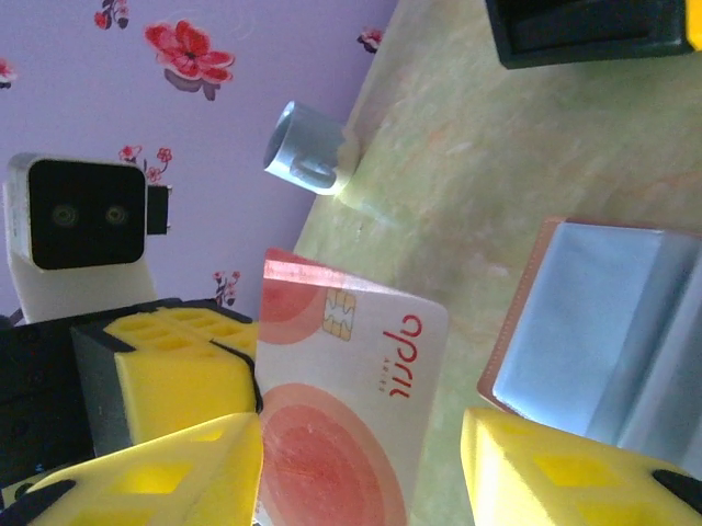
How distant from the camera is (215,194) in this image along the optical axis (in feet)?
2.10

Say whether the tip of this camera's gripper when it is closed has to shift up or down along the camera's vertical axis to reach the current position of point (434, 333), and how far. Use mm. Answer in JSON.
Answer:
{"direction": "up", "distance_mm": 22}

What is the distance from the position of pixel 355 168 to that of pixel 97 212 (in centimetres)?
37.4

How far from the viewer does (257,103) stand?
632 millimetres

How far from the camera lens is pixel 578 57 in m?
0.22

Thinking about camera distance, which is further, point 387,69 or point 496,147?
point 387,69

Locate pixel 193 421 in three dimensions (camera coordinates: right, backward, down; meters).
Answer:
(-0.045, -0.120, 0.044)

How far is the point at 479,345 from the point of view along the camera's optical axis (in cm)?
25.2

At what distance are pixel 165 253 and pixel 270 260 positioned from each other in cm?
58.5

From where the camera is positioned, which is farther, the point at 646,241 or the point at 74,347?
the point at 646,241

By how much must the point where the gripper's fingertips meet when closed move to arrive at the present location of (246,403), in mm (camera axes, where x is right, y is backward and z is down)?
(-32, -28, 3)

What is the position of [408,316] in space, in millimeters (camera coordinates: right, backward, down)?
(12, -91, 11)

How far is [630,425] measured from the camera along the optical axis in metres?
0.16

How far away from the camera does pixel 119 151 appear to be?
0.58 meters

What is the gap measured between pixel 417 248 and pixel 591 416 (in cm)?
19.3

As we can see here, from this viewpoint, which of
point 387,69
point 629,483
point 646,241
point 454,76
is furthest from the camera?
point 387,69

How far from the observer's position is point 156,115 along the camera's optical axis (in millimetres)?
589

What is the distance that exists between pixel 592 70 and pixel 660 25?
7.4 centimetres

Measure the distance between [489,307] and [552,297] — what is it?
0.167 ft

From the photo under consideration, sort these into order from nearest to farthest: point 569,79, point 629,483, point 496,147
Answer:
point 629,483 < point 569,79 < point 496,147

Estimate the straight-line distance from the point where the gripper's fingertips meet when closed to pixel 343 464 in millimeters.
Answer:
19

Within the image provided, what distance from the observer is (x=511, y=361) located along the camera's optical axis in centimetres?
21.7

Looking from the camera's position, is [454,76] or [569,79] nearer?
[569,79]

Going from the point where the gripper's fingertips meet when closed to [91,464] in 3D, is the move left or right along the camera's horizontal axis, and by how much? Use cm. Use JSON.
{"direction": "left", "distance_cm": 4.5}

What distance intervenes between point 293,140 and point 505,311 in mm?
314

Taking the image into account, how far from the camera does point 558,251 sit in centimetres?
21.2

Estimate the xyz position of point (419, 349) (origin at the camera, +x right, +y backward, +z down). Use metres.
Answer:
(0.014, -0.090, 0.018)
